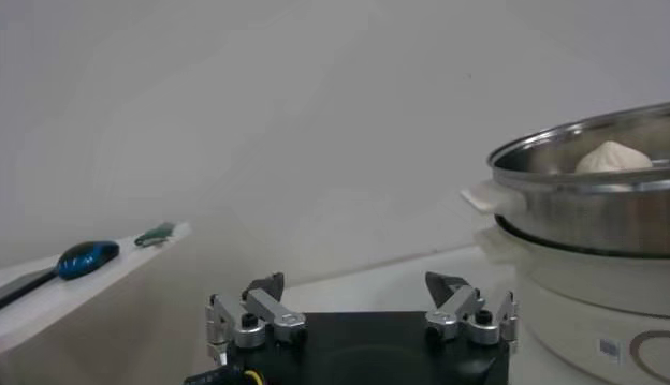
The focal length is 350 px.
* **range to the point at [146, 30]:** 642 mm
* **camera-nearest of the point at [73, 161] and the point at [635, 32]:** the point at [635, 32]
* **deeper of the point at [573, 281] and the point at [294, 134]:** the point at [294, 134]
* **distance from camera to the point at [35, 33]:** 652 mm
* **the point at [224, 240] distance from viewpoint:** 741 mm
